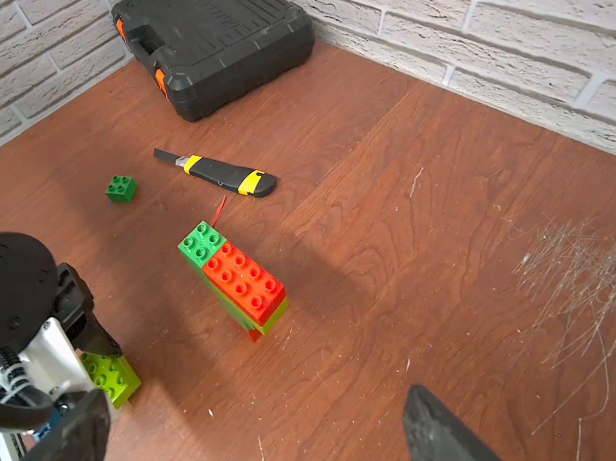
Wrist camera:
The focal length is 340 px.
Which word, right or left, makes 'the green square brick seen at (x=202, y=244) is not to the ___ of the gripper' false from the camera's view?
Left.
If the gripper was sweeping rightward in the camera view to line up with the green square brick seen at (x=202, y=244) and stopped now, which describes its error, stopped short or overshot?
Overshot.
